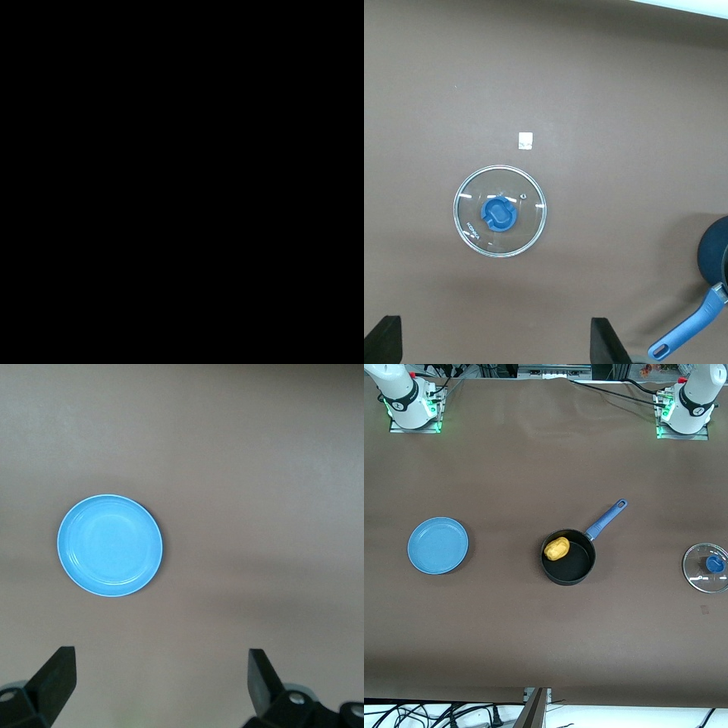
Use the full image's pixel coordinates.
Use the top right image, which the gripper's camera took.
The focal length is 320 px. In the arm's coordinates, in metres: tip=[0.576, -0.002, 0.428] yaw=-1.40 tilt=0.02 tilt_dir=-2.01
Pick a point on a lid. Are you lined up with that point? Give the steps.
Lid: at (500, 212)
Spot straight below the gripper: (509, 216)
Error right in the image ≈ -0.016 m
Error up in the image ≈ 0.008 m
Image right, in the arm's axes = (cos(yaw), sin(yaw)) = (cos(-1.40), sin(-1.40)) = (0.170, -0.985)
Image up, in the arm's axes = (-sin(yaw), cos(yaw)) = (0.985, 0.170)
Move = error right × image right + error up × image up = -0.016 × (0.170, -0.985) + 0.008 × (0.985, 0.170) = (0.005, 0.017) m
New position = tip + move = (0.576, -0.002) + (0.005, 0.017) = (0.581, 0.015) m
Length of the move = √(0.005² + 0.017²) = 0.018 m
Lined up (within 0.02 m)? 0.018 < 0.02, so yes
